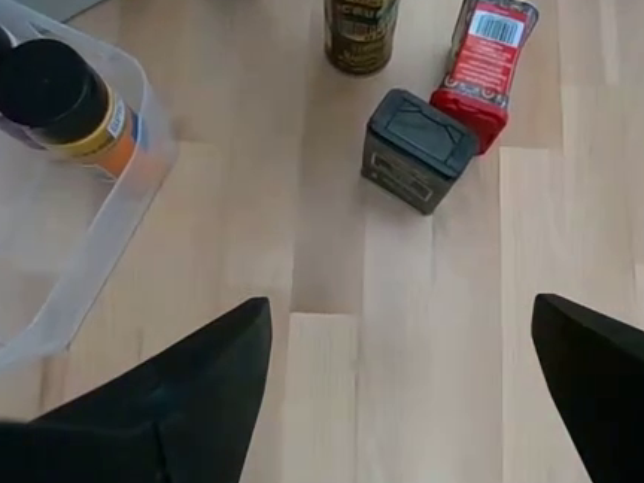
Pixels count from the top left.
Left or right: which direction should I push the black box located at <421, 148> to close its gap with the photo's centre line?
Left.
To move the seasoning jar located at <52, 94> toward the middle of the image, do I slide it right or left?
Right.
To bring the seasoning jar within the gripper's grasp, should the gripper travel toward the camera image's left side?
Yes.
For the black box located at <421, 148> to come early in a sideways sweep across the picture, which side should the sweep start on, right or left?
Right.
